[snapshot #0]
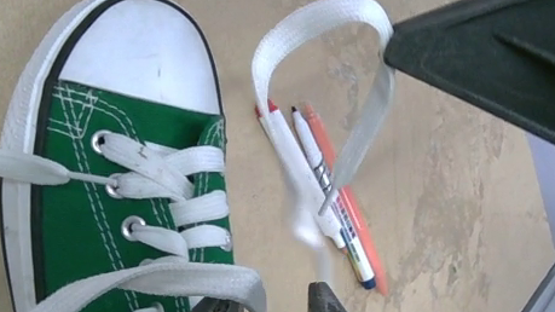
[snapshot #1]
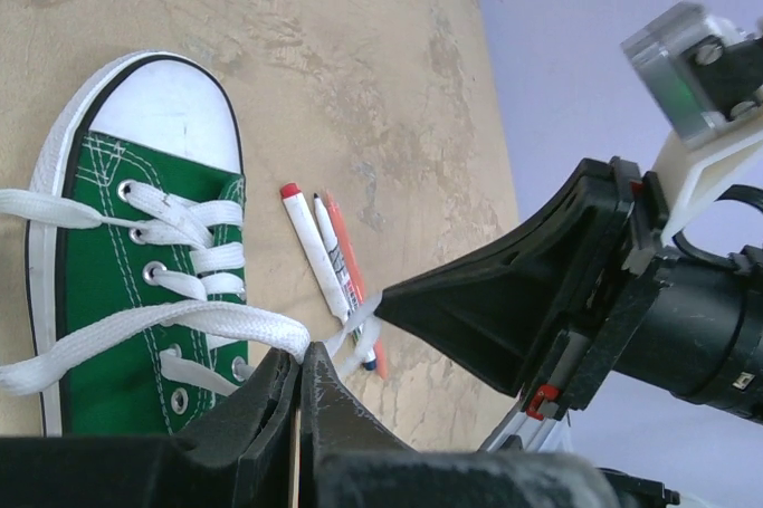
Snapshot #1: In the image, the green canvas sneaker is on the left.
